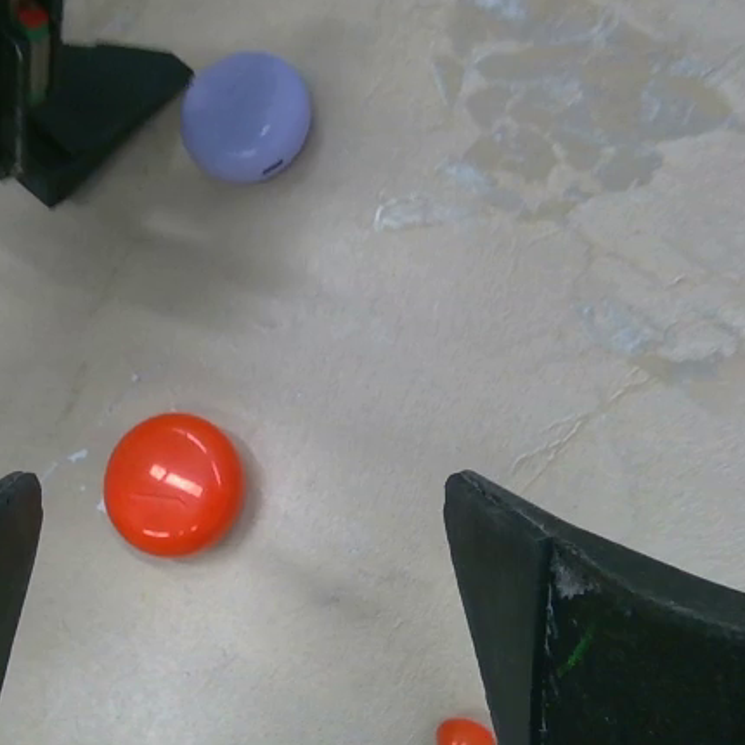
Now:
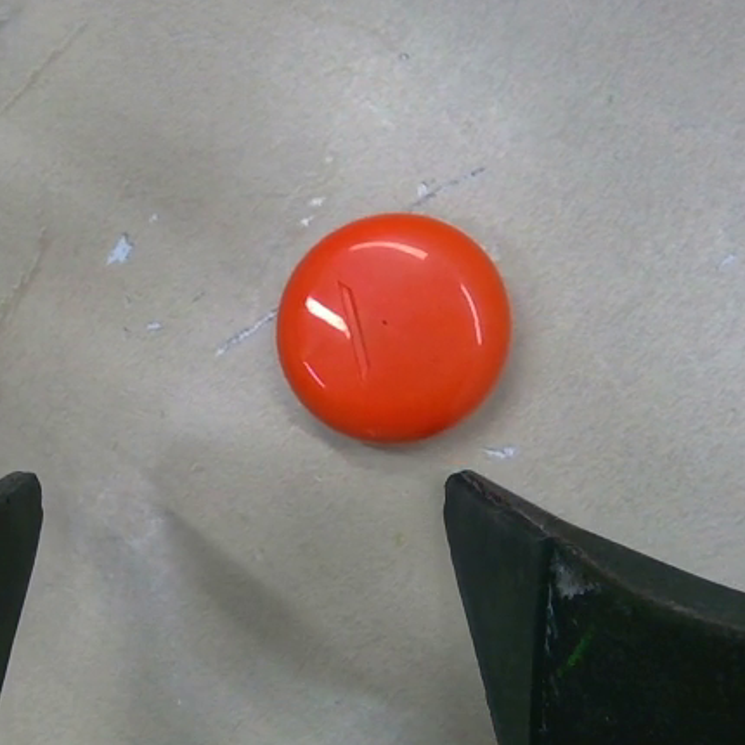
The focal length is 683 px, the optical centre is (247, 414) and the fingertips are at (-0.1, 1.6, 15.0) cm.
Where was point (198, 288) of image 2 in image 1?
[12, 454]
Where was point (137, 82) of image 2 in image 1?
out of view
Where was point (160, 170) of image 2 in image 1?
out of view
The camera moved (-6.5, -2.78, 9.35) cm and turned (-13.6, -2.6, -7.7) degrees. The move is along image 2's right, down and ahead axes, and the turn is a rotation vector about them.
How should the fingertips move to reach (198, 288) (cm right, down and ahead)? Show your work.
Same point in image 1: (12, 454)
Lens distortion: small
With the camera's turn undone = (12, 454) rotated by (13.6, 2.6, 7.7) degrees = (50, 261)
Parallax in x = 50 - 198 = -148 px
Pixels from centre = 50 - 247 = -197 px
Depth = (focal length * move right - pixels from centre * move ahead) / parallax = (683 * (-6.5) - (-197) * 9.35) / (-148) = (-4439.5 - (-1841.95)) / (-148) = -2597.55 / (-148) = 17.6 cm
Right of the camera = (x - centre x) * depth / focal length = (198 - 247) * 17.6 / 683 = -1.3 cm
Down from the camera = (y - centre y) * depth / focal length = (288 - 414) * 17.6 / 683 = -3.2 cm
From the fingertips = (right, down, depth) - fingertips = (-1.3, -3.2, 17.6) - (-0.1, 1.6, 15.0) = (-1.2, -4.8, 2.6) cm
Between the fingers? no
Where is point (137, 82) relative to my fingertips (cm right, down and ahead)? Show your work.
Same point in image 1: out of view, so can't triangulate
Estimated depth: about 18.0 cm
Right of the camera = (x - centre x) * depth / focal length = (137 - 247) * 18.0 / 683 = -2.9 cm
Down from the camera = (y - centre y) * depth / focal length = (82 - 414) * 18.0 / 683 = -8.7 cm
From the fingertips = (right, down, depth) - fingertips = (-2.9, -8.7, 18.0) - (-0.1, 1.6, 15.0) = (-2.8, -10.3, 3.0) cm
Between the fingers? no
